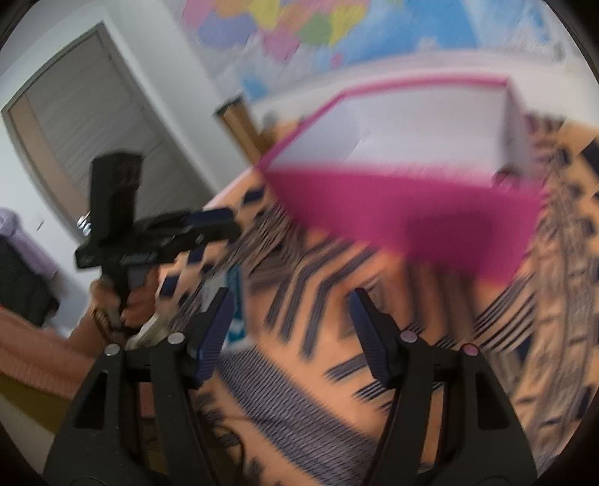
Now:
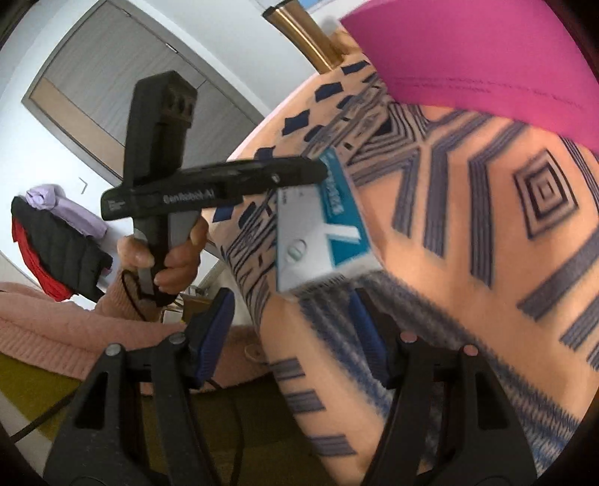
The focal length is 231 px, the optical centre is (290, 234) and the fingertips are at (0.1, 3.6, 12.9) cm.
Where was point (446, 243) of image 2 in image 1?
[290, 335]
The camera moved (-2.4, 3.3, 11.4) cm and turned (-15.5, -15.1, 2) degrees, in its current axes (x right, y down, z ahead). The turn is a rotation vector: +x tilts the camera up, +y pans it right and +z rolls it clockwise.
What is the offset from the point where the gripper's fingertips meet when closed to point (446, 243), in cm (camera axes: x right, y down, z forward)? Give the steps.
Same point in image 1: (290, 335)
Lens distortion: too large to triangulate
Estimated depth: about 10.3 cm
Right of the camera: about 8.3 cm
Down from the camera: about 0.5 cm
From the fingertips = (right, down, depth) - fingertips = (8.3, 0.5, 10.3) - (0.1, 3.6, 12.9) = (8.2, -3.1, -2.6) cm
Between the fingers? no
